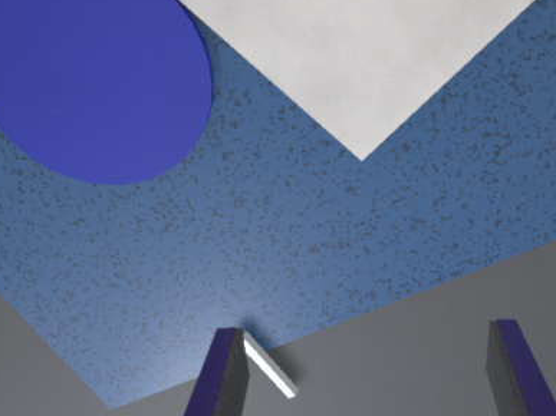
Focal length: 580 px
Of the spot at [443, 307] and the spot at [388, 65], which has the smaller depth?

The spot at [388, 65].

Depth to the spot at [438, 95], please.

216 mm.

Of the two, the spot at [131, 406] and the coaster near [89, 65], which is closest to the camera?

The coaster near [89, 65].

